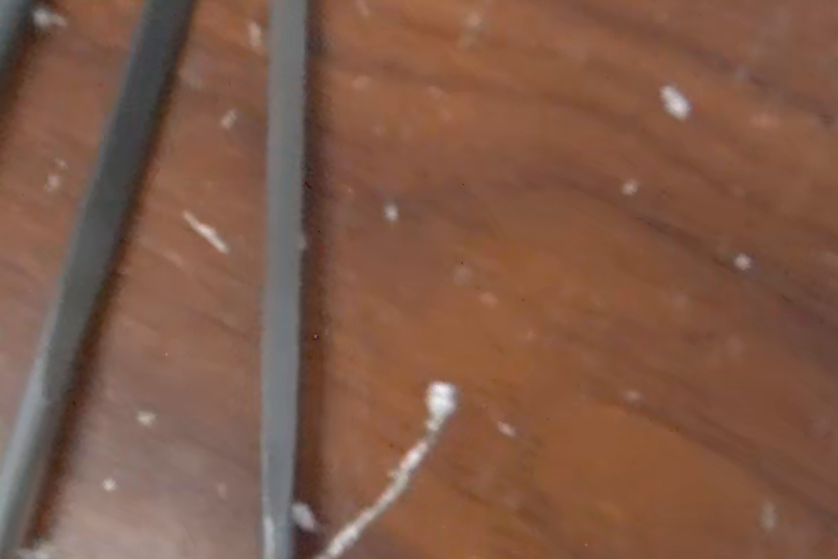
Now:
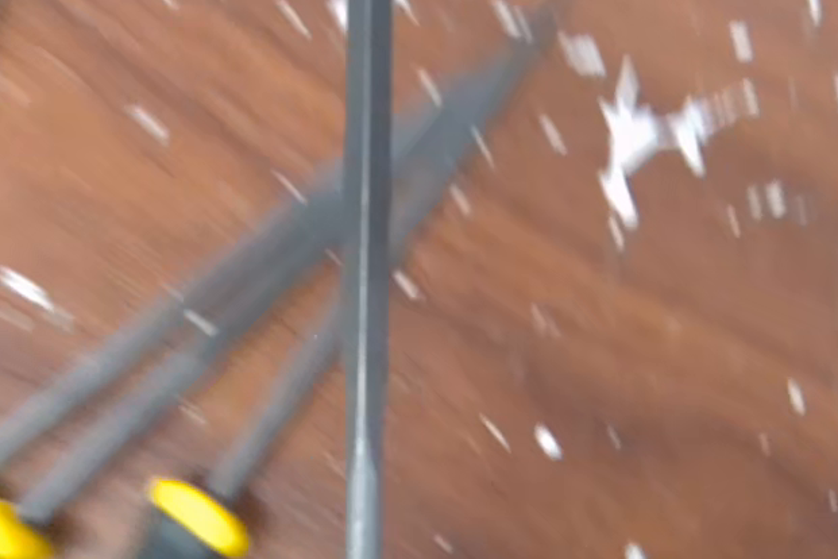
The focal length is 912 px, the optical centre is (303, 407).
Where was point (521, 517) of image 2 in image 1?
[259, 361]
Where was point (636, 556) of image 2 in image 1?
[441, 394]
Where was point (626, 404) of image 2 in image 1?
[408, 155]
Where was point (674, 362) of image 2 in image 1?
[477, 74]
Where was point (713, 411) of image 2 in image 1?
[545, 144]
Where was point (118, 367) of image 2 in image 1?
out of view
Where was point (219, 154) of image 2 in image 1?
out of view
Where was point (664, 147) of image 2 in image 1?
out of view
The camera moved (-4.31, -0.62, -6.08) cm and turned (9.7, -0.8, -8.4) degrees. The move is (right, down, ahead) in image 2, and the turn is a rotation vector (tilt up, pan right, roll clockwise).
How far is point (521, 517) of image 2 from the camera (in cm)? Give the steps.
In image 1: (259, 361)
Lens distortion: small
Corrected for the turn = (259, 361) rotated by (-9.7, 0.8, 8.4) degrees = (267, 510)
Shift in x = 267 - 521 = -254 px
Pixels from centre = 267 - 303 = -36 px
Depth = (focal length · move right - pixels from centre · move ahead) / shift = (912 · (-4.31) - (-36) · (-6.08)) / (-254) = (-3930.72 - 218.88) / (-254) = -4149.6 / (-254) = 16.3 cm
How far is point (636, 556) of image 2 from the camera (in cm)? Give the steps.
In image 1: (441, 394)
Lens distortion: small, but non-square pixels can throw off triangulation
Depth by eye ≈ 16.1 cm
